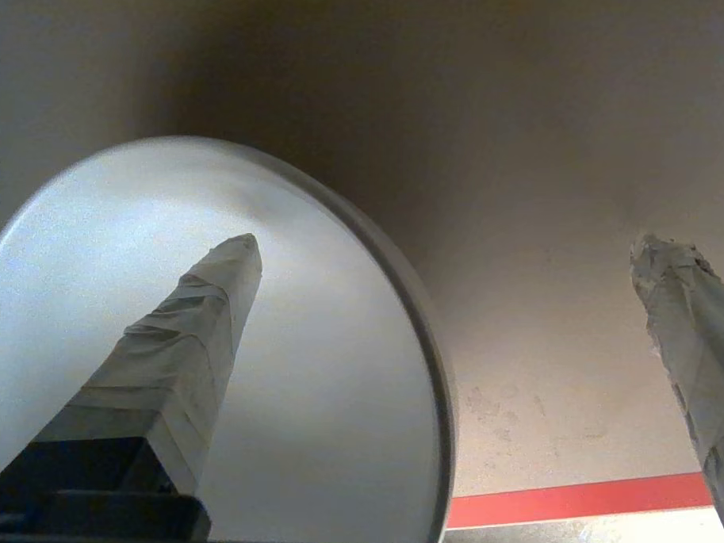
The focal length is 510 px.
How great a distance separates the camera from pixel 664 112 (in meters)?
0.124

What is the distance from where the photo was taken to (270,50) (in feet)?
0.533

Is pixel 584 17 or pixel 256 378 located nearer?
pixel 584 17

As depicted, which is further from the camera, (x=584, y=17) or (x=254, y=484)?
(x=254, y=484)

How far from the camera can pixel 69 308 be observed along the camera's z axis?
0.441 ft

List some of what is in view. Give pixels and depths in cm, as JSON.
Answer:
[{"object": "brown shelf floor", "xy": [557, 372], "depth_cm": 13.5}, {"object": "dish", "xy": [312, 372], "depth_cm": 15.1}]

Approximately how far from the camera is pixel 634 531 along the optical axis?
5.27 inches

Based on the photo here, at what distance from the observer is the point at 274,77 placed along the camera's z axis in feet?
0.532

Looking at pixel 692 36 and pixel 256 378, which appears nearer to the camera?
pixel 692 36

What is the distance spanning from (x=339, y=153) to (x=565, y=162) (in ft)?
0.217

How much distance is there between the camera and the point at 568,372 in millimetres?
134

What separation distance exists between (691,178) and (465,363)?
0.077 metres

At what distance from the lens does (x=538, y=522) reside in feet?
0.466

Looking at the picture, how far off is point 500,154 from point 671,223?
0.158 feet

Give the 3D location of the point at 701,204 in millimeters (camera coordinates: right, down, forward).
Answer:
(86, -17, 121)

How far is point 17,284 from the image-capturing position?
4.91 inches

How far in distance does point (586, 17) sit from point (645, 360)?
93 millimetres

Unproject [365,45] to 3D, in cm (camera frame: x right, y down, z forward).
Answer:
(0.1, -6.7, 15.3)
